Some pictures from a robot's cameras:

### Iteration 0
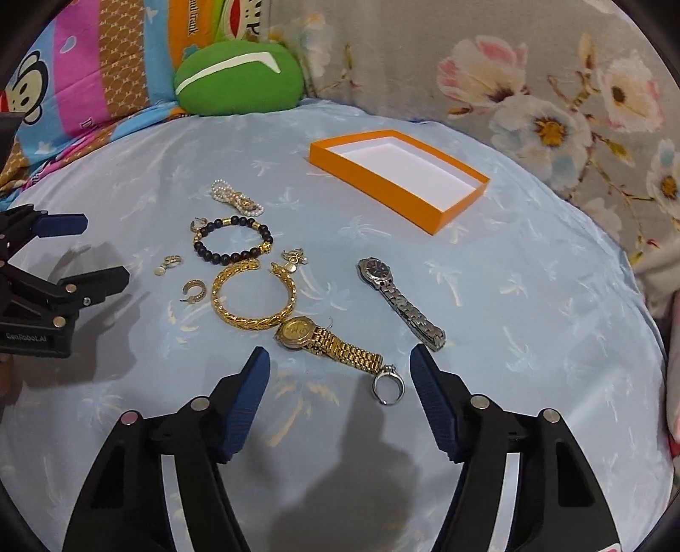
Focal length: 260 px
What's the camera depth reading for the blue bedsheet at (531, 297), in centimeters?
23.5
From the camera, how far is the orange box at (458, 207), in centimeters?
29.6
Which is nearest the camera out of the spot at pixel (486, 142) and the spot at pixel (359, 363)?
spot at pixel (359, 363)

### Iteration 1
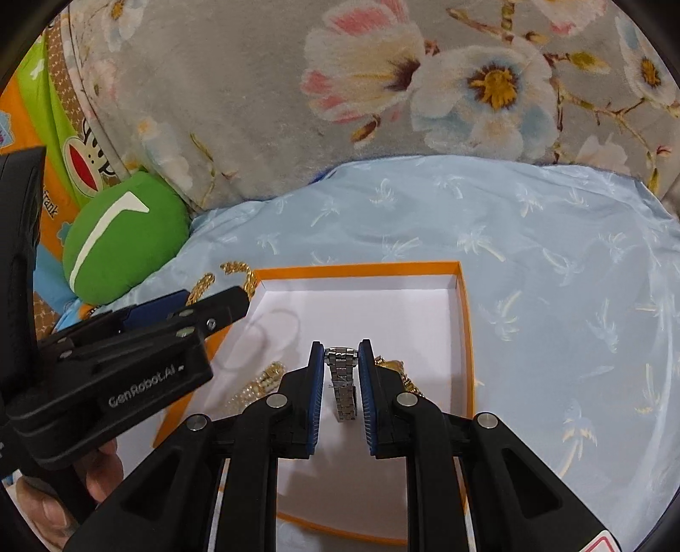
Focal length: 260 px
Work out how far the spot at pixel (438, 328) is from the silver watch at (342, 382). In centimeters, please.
10.7
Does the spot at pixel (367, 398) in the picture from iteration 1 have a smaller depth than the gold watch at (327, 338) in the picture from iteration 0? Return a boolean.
True
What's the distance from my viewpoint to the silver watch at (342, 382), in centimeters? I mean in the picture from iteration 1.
12.8

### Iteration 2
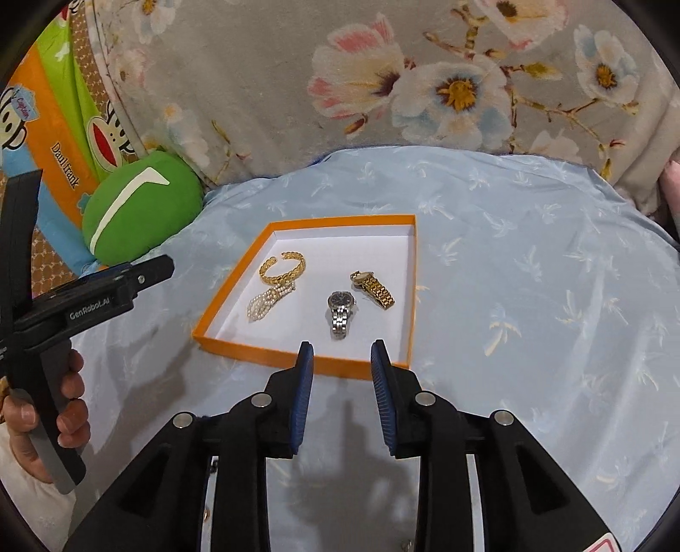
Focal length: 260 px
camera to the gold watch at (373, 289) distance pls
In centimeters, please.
26.0
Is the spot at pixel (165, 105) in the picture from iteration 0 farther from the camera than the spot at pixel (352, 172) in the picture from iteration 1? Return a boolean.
True
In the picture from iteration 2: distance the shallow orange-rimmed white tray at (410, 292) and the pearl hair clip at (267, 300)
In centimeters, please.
15.3
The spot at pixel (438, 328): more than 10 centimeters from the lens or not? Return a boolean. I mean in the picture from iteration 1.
True
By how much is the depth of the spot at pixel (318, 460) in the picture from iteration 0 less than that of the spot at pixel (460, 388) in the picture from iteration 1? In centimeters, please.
4.3
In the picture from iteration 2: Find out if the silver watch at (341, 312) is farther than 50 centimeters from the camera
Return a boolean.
False
